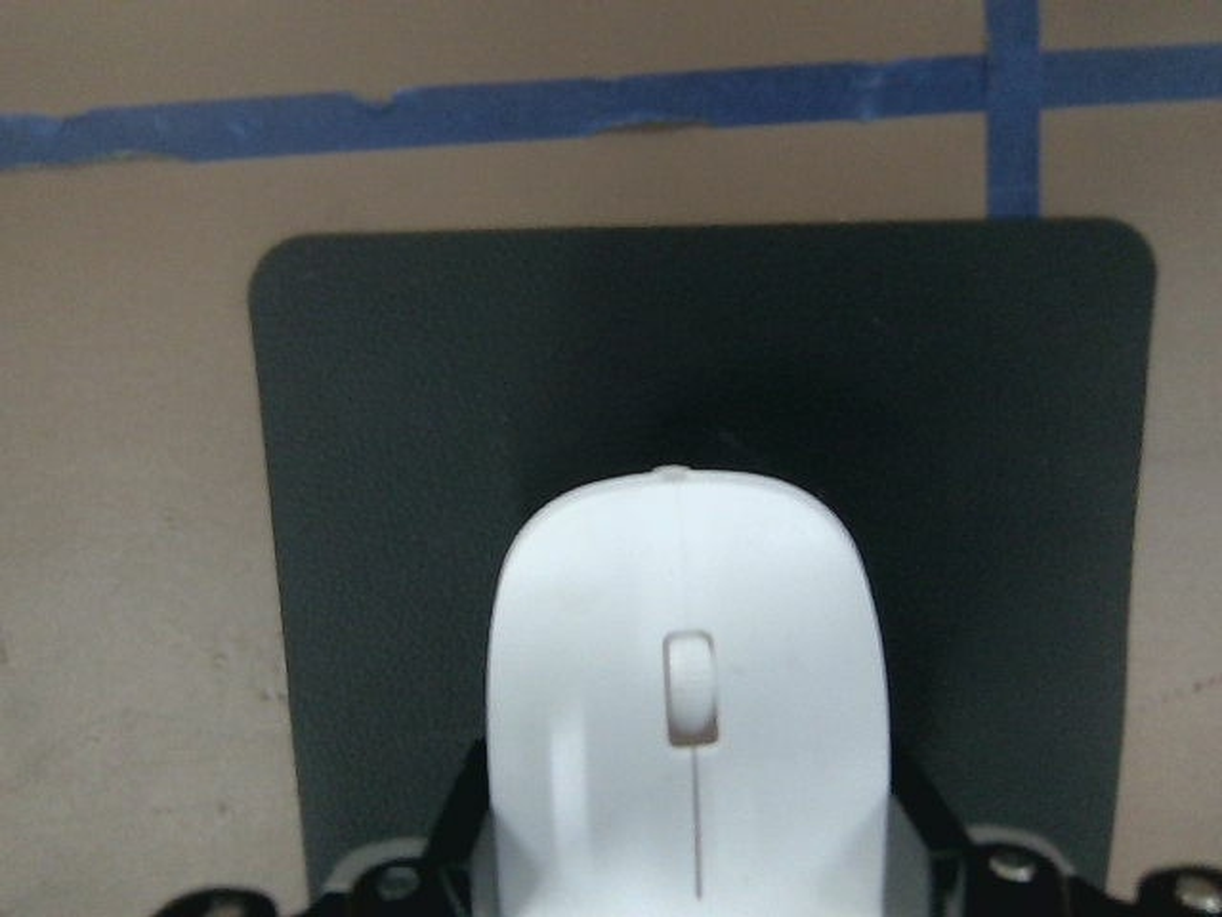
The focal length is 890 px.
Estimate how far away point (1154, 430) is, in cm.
17.0
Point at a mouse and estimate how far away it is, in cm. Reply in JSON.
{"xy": [690, 746], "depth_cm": 13.5}
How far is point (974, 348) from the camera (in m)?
0.17
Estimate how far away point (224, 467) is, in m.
0.16
